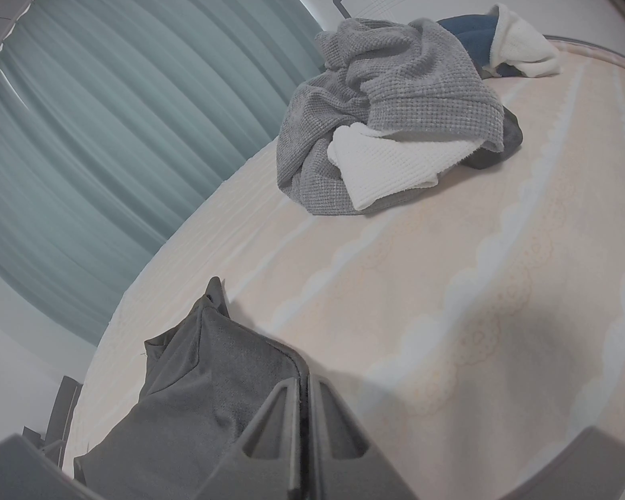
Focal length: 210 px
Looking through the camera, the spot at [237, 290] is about 19.8 cm away.
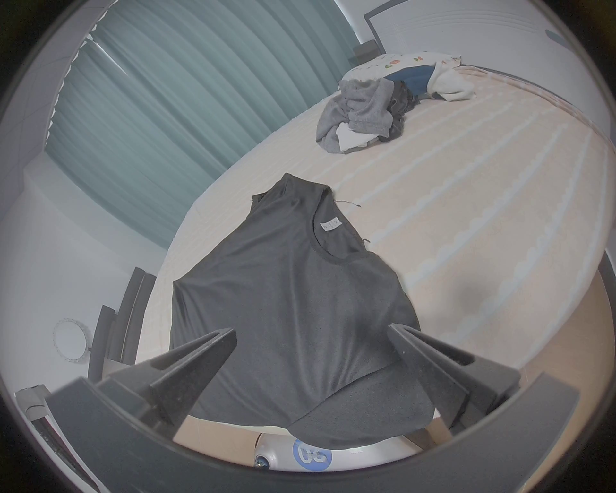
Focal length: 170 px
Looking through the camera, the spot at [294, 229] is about 30.7 cm away.
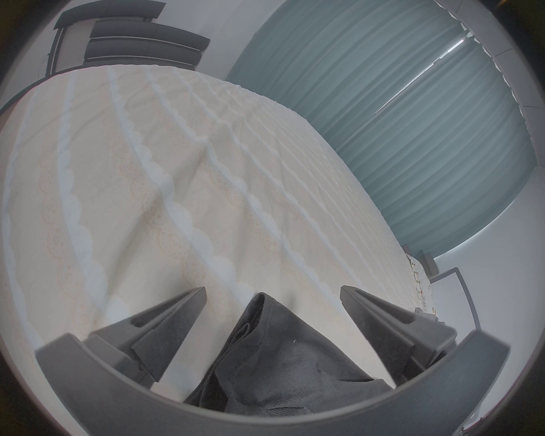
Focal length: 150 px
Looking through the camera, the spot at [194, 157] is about 14.4 cm away.
